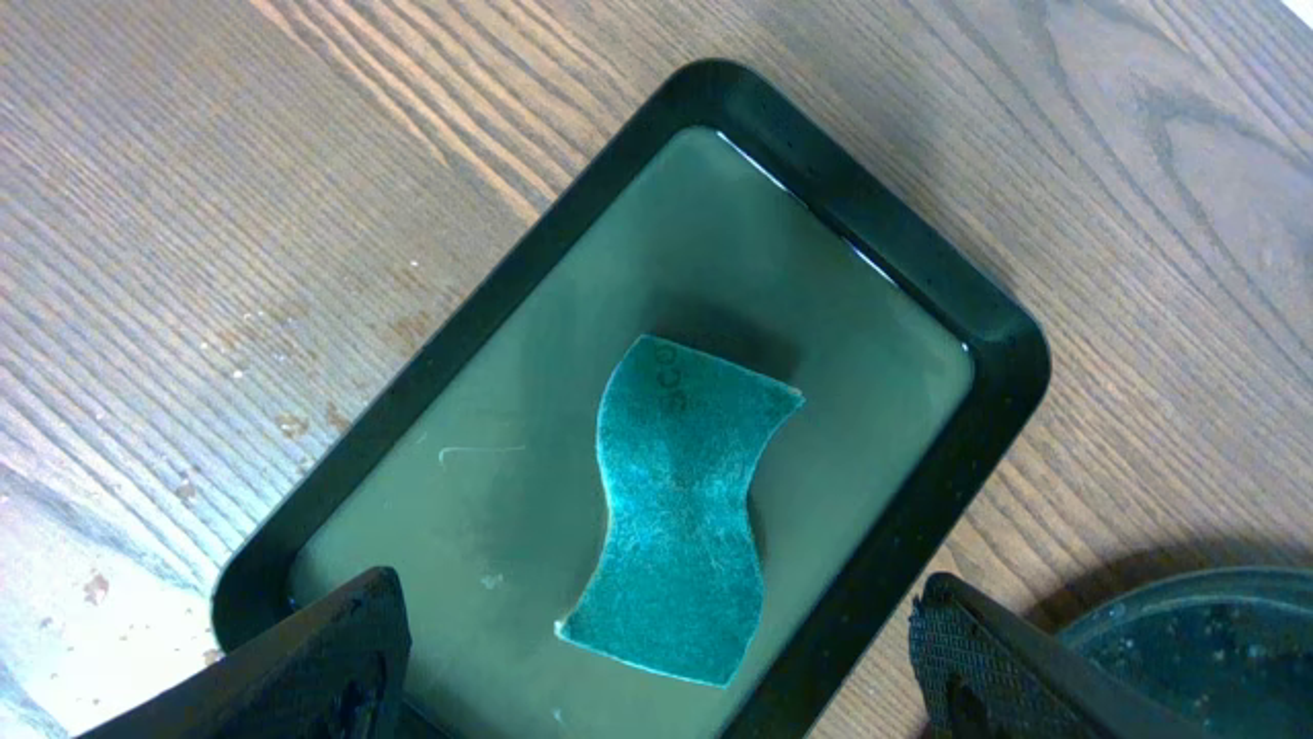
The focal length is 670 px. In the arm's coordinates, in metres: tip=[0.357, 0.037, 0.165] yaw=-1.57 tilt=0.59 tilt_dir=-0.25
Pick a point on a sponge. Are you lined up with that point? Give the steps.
Sponge: pixel (678, 512)
Spot straight below the gripper: (586, 504)
Offset right in the image: about 0.032 m
Offset up in the image: about 0.000 m
Image right, in the arm's axes = (cos(yaw), sin(yaw)) = (cos(-1.57), sin(-1.57)) = (0.001, -1.000)
Image up, in the arm's axes = (-sin(yaw), cos(yaw)) = (1.000, 0.001)
Move = offset right * image right + offset up * image up = 0.032 * (0.001, -1.000) + 0.000 * (1.000, 0.001) = (0.000, -0.032) m
New position = tip + move = (0.357, 0.037) + (0.000, -0.032) = (0.357, 0.005) m
Distance to move = sqrt(0.000^2 + (-0.032)^2) = 0.032 m
Lined up (within 0.02 m)? 0.032 >= 0.02, so no
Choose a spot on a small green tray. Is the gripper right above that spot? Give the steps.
Small green tray: pixel (1008, 337)
Spot straight below the gripper: (586, 504)
Offset right in the image: about 0.169 m
Offset up in the image: about 0.069 m
Image right, in the arm's axes = (cos(yaw), sin(yaw)) = (cos(-1.57), sin(-1.57)) = (0.001, -1.000)
Image up, in the arm's axes = (-sin(yaw), cos(yaw)) = (1.000, 0.001)
Move = offset right * image right + offset up * image up = 0.169 * (0.001, -1.000) + 0.069 * (1.000, 0.001) = (0.069, -0.169) m
New position = tip + move = (0.357, 0.037) + (0.069, -0.169) = (0.426, -0.132) m
Distance to move = sqrt(0.069^2 + (-0.169)^2) = 0.183 m
Lined up (within 0.02 m)? 0.183 >= 0.02, so no
